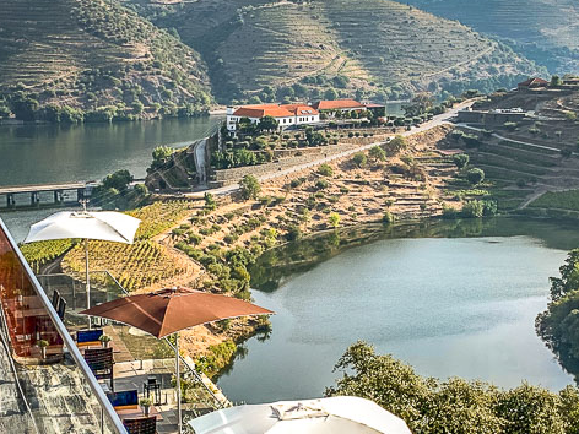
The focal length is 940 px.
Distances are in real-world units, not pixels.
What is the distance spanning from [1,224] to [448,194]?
233 ft

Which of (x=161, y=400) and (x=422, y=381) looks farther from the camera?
(x=422, y=381)

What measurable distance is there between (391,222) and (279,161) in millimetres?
9792

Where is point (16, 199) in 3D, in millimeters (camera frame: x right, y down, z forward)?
(-18389, -1182, 62896)

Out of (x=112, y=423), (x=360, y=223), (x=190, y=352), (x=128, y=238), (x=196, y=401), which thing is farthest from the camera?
(x=360, y=223)

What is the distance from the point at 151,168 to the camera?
6639cm

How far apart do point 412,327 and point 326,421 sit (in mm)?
40054

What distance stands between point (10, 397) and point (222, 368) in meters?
35.4

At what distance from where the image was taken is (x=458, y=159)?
78.8 metres

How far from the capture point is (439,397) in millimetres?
19532

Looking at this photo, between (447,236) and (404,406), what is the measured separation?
46973 mm

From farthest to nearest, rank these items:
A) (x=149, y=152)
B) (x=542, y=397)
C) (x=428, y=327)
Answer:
(x=149, y=152), (x=428, y=327), (x=542, y=397)

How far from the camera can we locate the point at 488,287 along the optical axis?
5334 centimetres

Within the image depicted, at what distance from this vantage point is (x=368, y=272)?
55500 millimetres

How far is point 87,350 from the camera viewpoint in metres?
7.98

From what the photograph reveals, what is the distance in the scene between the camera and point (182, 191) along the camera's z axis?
206 ft

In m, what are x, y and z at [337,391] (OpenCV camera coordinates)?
(1.34, 4.84, 25.79)

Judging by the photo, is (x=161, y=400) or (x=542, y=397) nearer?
(x=161, y=400)

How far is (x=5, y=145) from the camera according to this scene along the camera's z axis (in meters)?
77.1

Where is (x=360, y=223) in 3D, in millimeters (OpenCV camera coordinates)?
(4927, 526, 66502)

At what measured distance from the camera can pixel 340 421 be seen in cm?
617

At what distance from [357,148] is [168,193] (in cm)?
1961

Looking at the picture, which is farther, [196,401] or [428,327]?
[428,327]
